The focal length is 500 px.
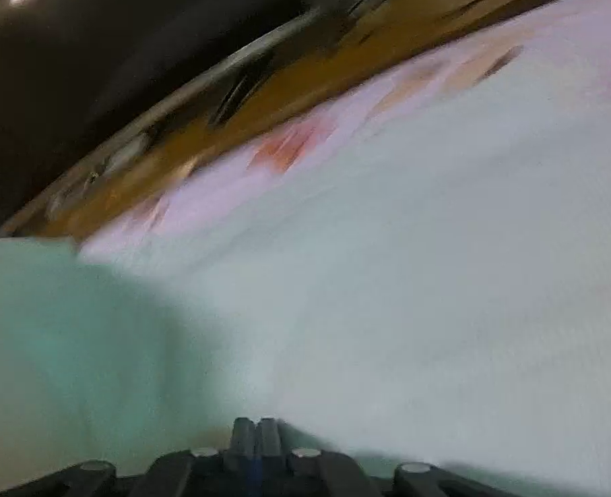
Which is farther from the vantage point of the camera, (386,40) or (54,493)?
(386,40)

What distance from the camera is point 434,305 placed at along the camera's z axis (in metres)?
0.16

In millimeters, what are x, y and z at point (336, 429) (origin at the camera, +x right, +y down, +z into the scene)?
(10, 54, 145)

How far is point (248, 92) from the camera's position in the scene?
81.7 centimetres

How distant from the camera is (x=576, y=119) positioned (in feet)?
0.62

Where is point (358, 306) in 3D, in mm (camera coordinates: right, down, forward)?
(19, 21, 180)

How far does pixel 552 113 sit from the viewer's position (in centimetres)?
20.0

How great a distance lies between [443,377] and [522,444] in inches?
1.32

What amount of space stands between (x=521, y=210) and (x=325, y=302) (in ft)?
0.27

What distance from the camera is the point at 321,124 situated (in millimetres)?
333

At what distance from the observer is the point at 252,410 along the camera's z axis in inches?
6.53

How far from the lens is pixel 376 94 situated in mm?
320

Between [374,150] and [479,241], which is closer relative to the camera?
[479,241]

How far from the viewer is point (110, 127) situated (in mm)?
876

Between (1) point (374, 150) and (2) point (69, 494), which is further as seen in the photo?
(1) point (374, 150)

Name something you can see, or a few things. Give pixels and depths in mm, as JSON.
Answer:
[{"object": "wooden stand", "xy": [341, 50], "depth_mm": 738}, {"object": "pale cloth", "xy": [408, 286], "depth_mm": 173}, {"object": "television screen", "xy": [17, 30], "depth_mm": 738}]

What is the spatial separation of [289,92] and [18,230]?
29.31 inches

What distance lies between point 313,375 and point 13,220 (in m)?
1.07
